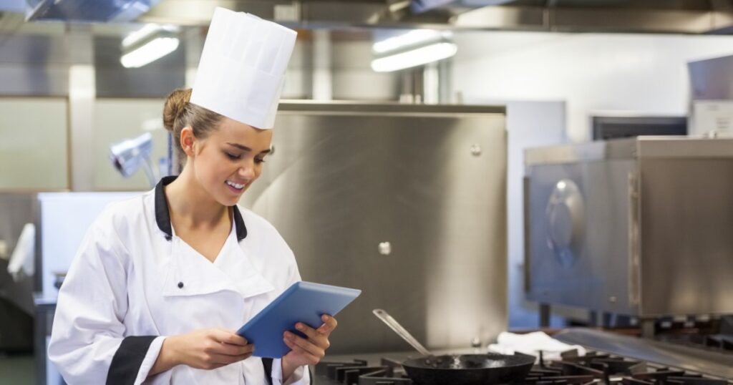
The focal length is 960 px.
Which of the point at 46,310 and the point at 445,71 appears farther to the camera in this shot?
the point at 445,71

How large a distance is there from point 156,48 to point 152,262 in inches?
266

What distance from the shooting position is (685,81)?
562 cm

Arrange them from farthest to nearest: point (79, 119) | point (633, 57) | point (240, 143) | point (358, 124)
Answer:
point (79, 119) > point (633, 57) > point (358, 124) > point (240, 143)

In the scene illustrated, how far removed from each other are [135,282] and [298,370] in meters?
0.33

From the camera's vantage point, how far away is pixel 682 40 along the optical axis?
220 inches

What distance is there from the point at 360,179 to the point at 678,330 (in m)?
1.08

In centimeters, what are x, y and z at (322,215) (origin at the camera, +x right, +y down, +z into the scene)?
(-11, 6, 246)

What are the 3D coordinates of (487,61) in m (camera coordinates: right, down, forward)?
(1.03, -1.12, 8.20)

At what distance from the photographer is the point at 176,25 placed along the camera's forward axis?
92.6 inches

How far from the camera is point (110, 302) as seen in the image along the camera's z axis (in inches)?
60.2

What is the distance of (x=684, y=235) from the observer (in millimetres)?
2777

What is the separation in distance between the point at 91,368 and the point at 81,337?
5cm

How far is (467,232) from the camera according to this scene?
8.51 feet

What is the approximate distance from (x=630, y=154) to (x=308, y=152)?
3.18ft

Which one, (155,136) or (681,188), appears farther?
(155,136)

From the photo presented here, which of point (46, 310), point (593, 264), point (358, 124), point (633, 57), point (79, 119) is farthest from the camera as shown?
point (79, 119)

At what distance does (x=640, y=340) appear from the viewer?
258 centimetres

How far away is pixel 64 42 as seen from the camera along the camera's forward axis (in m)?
7.78

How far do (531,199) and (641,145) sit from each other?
73 centimetres

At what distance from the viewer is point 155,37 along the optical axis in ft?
26.8

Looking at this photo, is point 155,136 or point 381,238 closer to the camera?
point 381,238

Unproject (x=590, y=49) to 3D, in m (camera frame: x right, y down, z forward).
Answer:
(1.56, -1.00, 6.72)
